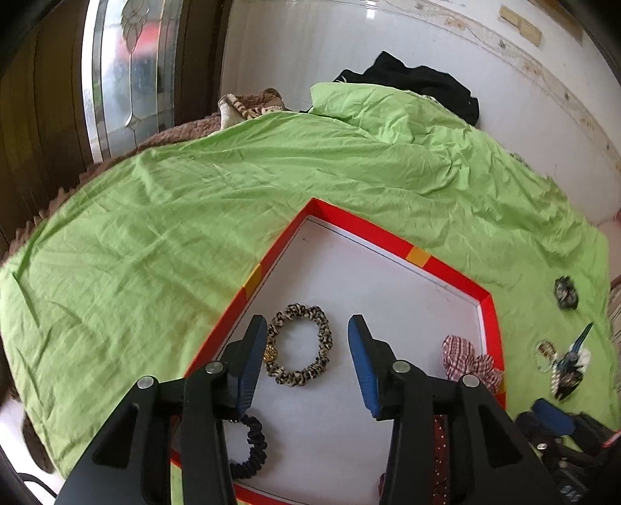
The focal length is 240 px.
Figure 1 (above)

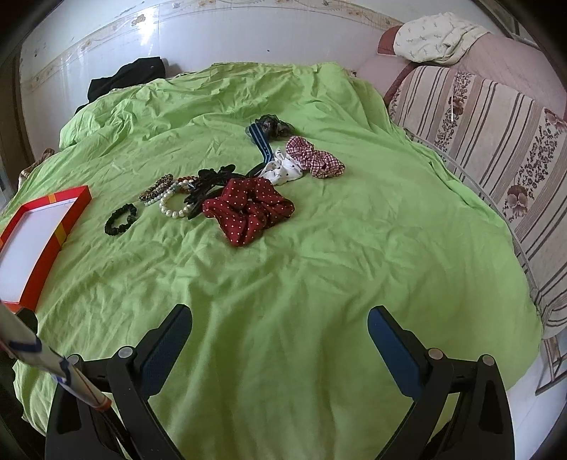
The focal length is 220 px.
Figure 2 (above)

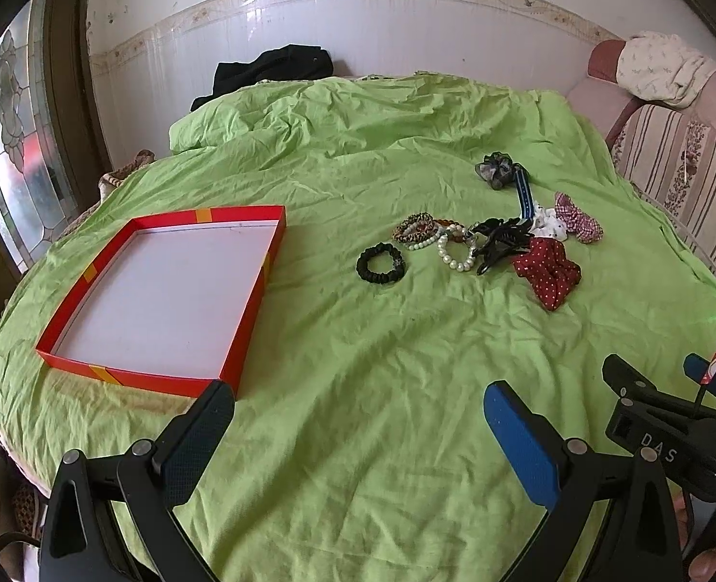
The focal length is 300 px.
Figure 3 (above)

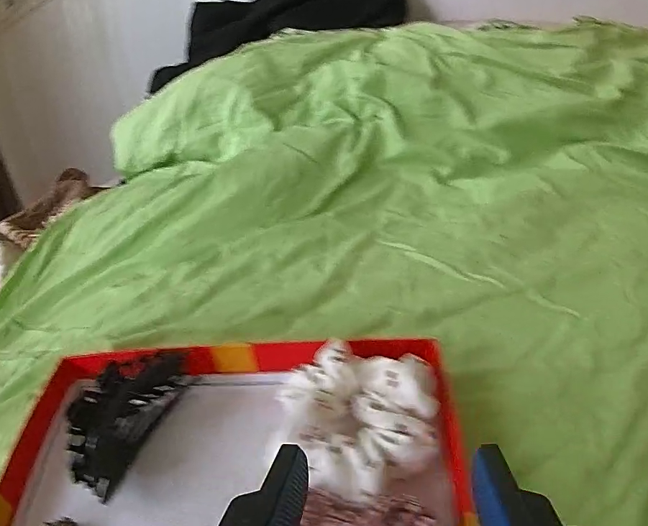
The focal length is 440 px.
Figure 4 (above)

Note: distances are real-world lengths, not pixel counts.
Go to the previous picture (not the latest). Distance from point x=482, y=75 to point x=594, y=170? It's about 19.2 inches.
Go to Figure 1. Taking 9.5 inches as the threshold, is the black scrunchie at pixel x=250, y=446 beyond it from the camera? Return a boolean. False
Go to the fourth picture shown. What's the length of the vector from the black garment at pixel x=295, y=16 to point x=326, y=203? Somewhere around 12.8 inches.
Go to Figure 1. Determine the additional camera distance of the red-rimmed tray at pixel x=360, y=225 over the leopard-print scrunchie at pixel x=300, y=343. Something like 3.4 inches.
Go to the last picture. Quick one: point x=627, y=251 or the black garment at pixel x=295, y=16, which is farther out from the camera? The black garment at pixel x=295, y=16 is farther.
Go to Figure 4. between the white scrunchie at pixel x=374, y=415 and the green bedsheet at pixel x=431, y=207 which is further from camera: The green bedsheet is more distant.
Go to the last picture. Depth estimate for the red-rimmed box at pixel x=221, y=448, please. Maybe 9.0 inches.
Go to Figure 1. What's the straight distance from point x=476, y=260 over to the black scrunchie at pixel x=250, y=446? Roughly 15.6 inches.
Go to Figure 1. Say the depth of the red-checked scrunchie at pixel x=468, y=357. It's roughly 6.4 inches from the lens.
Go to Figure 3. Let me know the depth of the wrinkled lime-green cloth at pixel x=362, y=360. The depth is 8.5 inches.
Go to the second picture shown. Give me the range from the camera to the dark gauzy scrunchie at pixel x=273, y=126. About 16.9 inches.
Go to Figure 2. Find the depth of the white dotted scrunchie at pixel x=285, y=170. 12.9 inches.
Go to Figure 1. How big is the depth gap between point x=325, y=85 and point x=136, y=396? Point x=325, y=85 is 17.2 inches farther back.
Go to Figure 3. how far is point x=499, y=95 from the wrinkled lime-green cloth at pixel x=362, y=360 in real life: Roughly 27.8 inches in a straight line.
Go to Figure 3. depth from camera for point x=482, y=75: Its depth is about 27.4 inches.
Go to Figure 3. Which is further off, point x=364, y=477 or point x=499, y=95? Point x=499, y=95 is the more distant one.
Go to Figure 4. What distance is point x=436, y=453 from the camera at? Maybe 7.4 inches.
